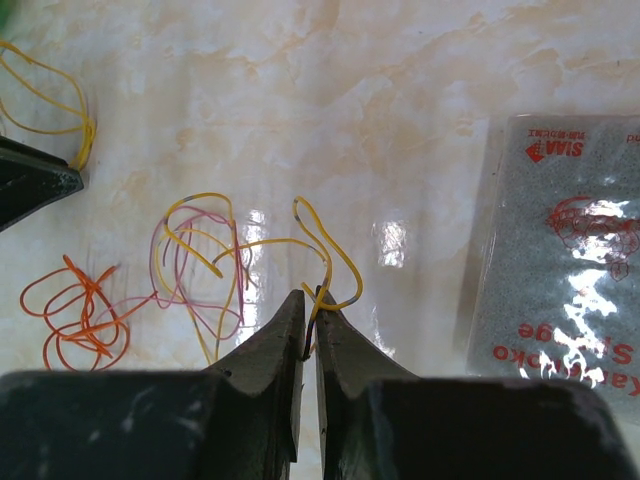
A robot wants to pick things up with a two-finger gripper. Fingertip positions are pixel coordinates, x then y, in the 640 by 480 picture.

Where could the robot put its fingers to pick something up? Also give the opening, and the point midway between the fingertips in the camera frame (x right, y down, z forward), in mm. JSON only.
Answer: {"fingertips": [[73, 305], [113, 357]], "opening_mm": 50, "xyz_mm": [-156, 60, 268]}

